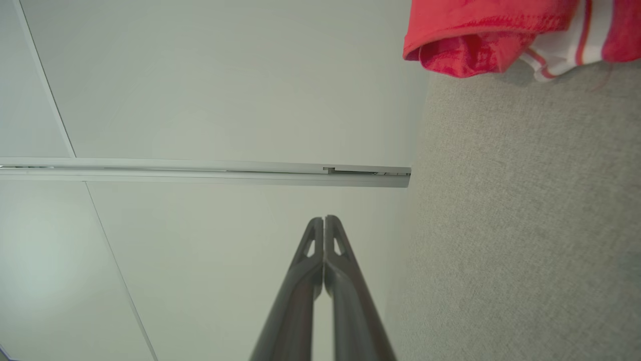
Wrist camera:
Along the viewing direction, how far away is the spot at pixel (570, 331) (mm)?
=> about 128 mm
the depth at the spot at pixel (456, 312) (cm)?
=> about 23 cm
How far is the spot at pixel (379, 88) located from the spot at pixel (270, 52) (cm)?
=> about 29 cm
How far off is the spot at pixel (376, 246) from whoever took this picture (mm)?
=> about 851 mm
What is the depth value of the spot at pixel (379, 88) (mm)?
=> about 642 mm
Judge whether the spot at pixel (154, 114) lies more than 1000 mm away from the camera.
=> nope
